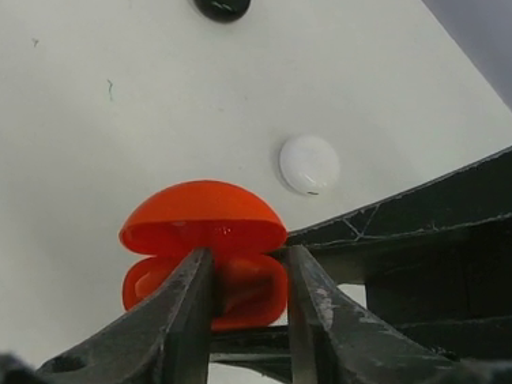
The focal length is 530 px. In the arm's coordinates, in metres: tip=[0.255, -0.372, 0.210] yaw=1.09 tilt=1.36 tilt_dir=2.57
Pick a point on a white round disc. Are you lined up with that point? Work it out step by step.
White round disc: at (307, 158)
Going straight down, the gripper lands at: (115, 359)
Offset right in the image ≈ 0.123 m
Offset up in the image ≈ 0.150 m
Image right, in the arm's axes = (cos(yaw), sin(yaw)) = (cos(1.09), sin(1.09)) = (0.462, 0.887)
Image up, in the arm's axes = (-sin(yaw), cos(yaw)) = (-0.887, 0.462)
Move = offset right × image right + offset up × image up = 0.123 × (0.462, 0.887) + 0.150 × (-0.887, 0.462) = (-0.076, 0.178) m
Goal = tip + move = (0.255, -0.372) + (-0.076, 0.178) = (0.179, -0.194) m
Distance to move = √((-0.076)² + 0.178²) = 0.194 m
Lined up (within 0.02 m)? 0.194 ≥ 0.02, so no
